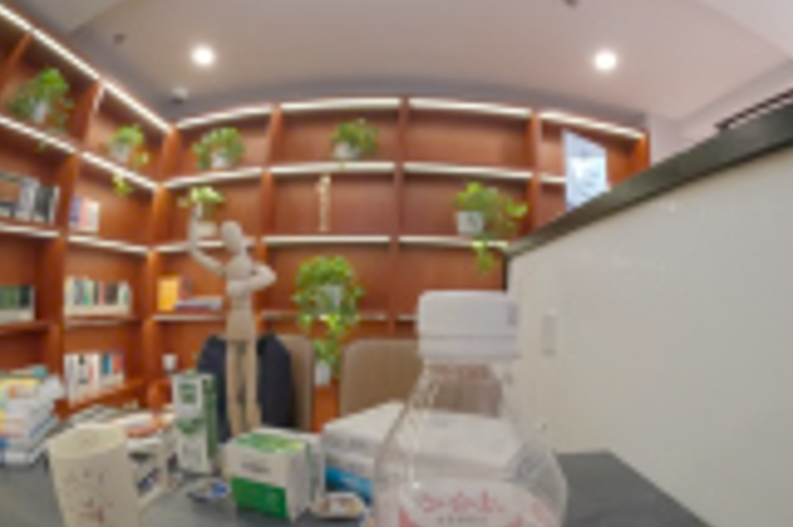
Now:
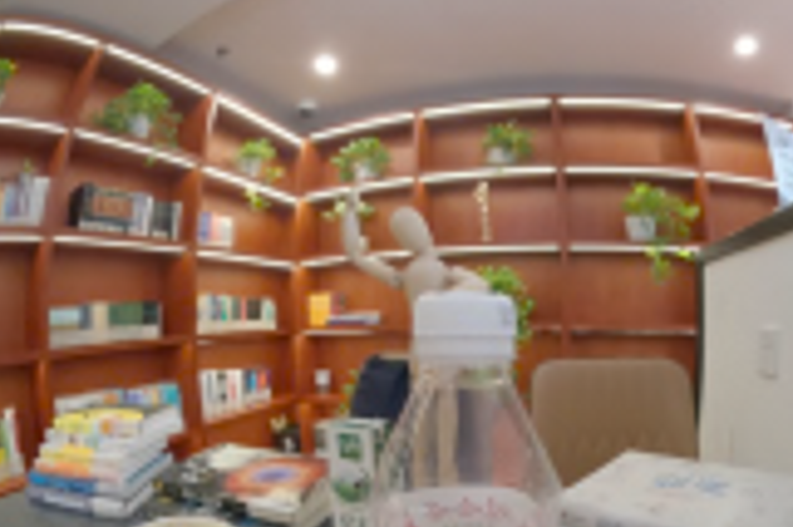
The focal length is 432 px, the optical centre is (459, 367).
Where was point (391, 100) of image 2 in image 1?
[255, 93]
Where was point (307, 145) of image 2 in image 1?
[173, 132]
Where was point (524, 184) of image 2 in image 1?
[364, 179]
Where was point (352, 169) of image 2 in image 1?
[209, 159]
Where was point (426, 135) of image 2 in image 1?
[281, 128]
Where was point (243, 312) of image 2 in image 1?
[102, 297]
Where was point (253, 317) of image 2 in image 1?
[110, 302]
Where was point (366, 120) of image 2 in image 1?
[229, 110]
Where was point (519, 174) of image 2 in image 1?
[361, 169]
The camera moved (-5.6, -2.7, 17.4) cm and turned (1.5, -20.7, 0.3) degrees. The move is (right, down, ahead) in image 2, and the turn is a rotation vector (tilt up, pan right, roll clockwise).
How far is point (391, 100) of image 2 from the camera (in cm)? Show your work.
Same point in image 1: (255, 93)
Lens distortion: too large to triangulate
Depth by eye ≈ 223.8 cm
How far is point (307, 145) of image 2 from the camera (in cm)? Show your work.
Same point in image 1: (173, 132)
Lens distortion: too large to triangulate
Depth by eye ≈ 238.3 cm
